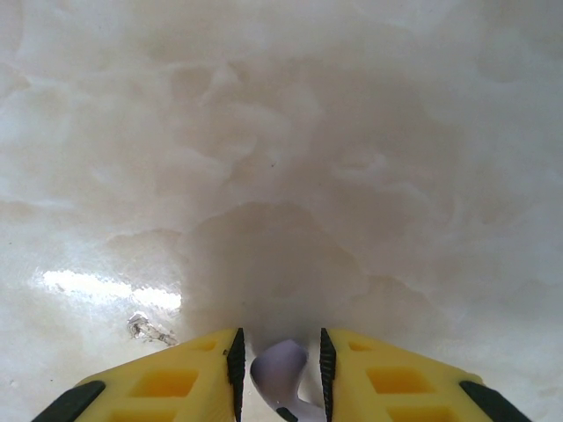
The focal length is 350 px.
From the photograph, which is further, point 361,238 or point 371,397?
point 361,238

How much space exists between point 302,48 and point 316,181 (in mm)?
31

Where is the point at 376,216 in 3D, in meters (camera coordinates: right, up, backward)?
(0.024, -0.001, -0.088)

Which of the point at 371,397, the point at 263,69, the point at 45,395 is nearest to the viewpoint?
the point at 371,397

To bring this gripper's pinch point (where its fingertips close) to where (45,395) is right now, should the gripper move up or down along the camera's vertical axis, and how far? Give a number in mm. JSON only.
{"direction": "down", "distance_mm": 18}

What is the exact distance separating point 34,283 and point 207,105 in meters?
0.067

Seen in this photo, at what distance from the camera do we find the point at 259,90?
0.080 meters

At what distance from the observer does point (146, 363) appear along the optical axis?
0.071 m

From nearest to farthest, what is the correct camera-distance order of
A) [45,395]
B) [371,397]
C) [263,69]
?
[371,397] → [263,69] → [45,395]

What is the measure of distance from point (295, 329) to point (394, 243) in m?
0.036

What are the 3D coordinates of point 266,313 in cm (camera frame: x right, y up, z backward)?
(-0.4, -2.7, -9.5)

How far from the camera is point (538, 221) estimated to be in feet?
0.290

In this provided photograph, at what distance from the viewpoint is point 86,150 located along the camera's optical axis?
0.083 m

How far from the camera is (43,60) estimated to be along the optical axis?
0.256ft

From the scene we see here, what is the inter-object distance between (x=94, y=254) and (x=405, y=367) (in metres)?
0.080

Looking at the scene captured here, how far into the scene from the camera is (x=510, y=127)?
0.270ft

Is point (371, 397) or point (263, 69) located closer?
point (371, 397)

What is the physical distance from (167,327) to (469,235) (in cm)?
8.5

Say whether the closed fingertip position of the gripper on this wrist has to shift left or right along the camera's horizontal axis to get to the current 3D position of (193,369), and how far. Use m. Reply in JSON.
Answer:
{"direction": "left", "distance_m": 0.018}

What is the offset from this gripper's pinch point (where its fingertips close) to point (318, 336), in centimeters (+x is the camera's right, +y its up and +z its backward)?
(1.0, 0.1, -0.4)

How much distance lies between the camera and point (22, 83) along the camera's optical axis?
0.261ft

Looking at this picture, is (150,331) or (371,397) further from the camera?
(150,331)

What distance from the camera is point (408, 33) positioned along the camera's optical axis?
7.7 centimetres

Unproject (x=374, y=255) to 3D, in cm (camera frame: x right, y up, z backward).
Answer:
(2.4, -1.1, -9.1)

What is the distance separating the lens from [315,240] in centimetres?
9.0

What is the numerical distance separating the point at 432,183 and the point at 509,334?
51 millimetres

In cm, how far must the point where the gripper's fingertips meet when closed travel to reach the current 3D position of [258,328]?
0.9
